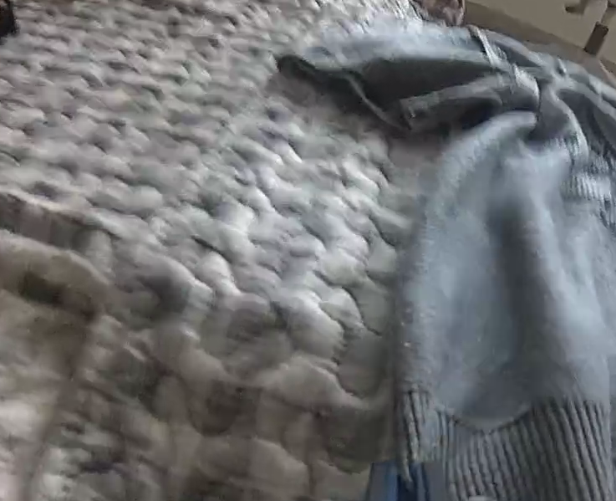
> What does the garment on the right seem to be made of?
Soft knitted fabric
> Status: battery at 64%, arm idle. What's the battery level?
64%
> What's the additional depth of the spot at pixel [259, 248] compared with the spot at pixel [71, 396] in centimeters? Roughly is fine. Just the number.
4
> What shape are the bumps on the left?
They are rounded, puffy lumps set in rows.
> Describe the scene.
A blue-grey knitted garment with ribbed edging lies on a chunky, pale grey-white blanket. The view is tilted and somewhat blurry, and a small bit of blue shows at the bottom edge.
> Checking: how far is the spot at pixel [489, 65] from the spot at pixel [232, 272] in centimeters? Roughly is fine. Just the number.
23
